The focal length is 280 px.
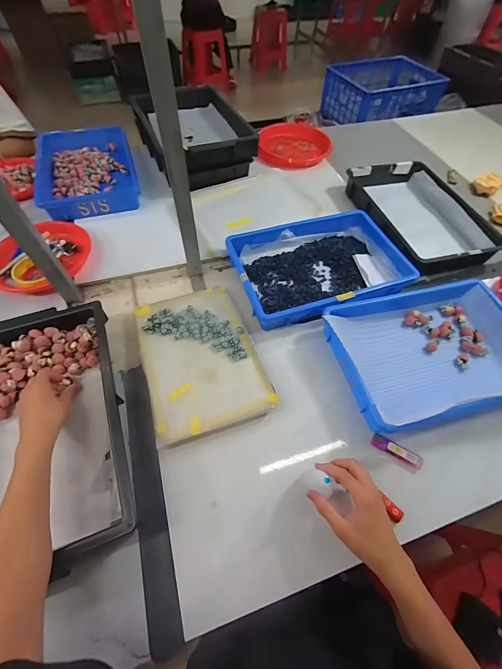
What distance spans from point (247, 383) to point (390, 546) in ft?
0.95

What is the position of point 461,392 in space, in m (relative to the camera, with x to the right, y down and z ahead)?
(0.364, 0.100, 0.495)

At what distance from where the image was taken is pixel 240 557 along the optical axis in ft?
1.26

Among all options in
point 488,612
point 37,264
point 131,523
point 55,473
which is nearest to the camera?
point 131,523

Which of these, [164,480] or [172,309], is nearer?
[164,480]

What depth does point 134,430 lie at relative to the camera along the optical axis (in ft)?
1.57

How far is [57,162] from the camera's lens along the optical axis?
2.813ft

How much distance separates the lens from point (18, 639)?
0.27 meters

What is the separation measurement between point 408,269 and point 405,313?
0.10 meters

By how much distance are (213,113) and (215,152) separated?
296 mm

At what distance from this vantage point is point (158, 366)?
517mm

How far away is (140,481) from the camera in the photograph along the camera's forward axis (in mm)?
430

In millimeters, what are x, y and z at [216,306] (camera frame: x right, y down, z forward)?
(-73, -60, 608)

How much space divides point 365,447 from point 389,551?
0.515 ft

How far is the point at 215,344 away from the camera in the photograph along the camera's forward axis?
55.3 cm

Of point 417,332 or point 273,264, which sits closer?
point 417,332

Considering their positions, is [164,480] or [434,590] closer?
[164,480]

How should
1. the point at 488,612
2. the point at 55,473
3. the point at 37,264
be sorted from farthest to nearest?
the point at 488,612 → the point at 37,264 → the point at 55,473

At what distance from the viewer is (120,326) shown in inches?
23.48

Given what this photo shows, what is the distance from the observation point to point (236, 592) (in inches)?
14.28

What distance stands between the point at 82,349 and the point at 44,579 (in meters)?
0.33

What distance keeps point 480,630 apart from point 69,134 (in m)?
1.61

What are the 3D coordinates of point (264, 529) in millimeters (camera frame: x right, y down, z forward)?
(19, 279, 402)
